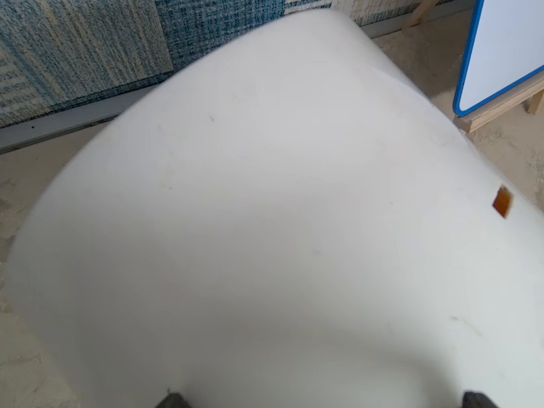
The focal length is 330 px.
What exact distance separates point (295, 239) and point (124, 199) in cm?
5.5

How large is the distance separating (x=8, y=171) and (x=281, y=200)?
13.66 inches

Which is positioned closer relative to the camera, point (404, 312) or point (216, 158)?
point (404, 312)

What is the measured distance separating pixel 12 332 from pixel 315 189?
32.1cm

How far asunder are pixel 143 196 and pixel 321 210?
0.056 m

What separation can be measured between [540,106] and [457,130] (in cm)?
43.7

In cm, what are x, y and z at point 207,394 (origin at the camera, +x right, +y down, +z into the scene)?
(-1.7, 5.0, 9.5)

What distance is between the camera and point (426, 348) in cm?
8.8

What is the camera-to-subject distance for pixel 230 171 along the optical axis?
0.112 meters

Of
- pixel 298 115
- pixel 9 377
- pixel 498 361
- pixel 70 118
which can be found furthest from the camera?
pixel 70 118

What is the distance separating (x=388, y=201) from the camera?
10.7 centimetres

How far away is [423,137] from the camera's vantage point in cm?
11.9

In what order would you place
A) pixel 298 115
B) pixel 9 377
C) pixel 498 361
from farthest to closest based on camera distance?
1. pixel 9 377
2. pixel 298 115
3. pixel 498 361

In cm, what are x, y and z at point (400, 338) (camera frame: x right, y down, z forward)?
(3.7, 3.7, 9.0)

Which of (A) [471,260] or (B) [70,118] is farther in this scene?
(B) [70,118]

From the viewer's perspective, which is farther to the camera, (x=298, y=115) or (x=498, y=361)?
(x=298, y=115)

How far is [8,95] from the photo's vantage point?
0.368 meters

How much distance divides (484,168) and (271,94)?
8.6cm

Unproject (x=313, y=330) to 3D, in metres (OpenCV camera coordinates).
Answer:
(0.012, 0.034, 0.092)

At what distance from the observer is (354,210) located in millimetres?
105

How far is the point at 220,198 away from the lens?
4.29 inches

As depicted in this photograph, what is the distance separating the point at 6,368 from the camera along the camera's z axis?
302 millimetres

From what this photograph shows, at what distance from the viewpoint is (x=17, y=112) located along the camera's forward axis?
1.264 ft
